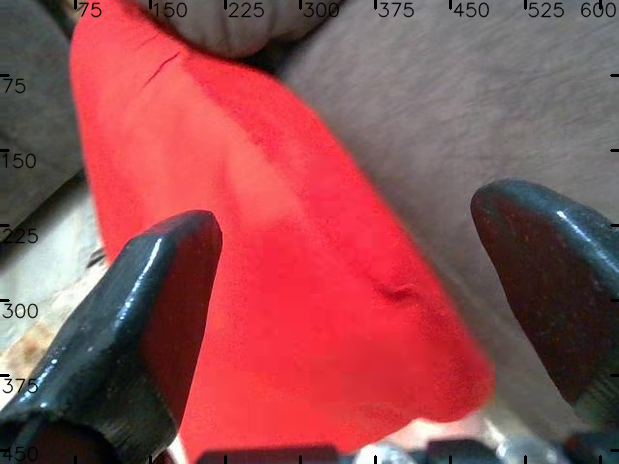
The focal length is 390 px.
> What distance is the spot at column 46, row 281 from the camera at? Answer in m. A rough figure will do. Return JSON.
{"value_m": 0.90}
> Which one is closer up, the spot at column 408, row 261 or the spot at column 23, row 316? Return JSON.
{"value": "spot at column 408, row 261"}
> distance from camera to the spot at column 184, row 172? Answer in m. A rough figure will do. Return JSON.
{"value_m": 0.18}
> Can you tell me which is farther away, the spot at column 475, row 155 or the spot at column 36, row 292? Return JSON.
{"value": "spot at column 36, row 292"}
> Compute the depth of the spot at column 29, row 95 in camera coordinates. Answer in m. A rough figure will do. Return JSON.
{"value_m": 0.75}
